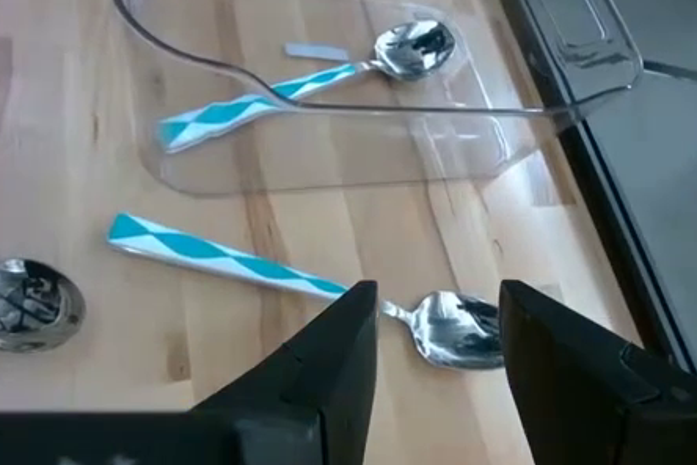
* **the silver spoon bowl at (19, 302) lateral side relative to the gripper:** left
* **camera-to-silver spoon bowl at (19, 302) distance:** 7.0 inches
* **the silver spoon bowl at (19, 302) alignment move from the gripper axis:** left 5.7 inches and down 1.3 inches
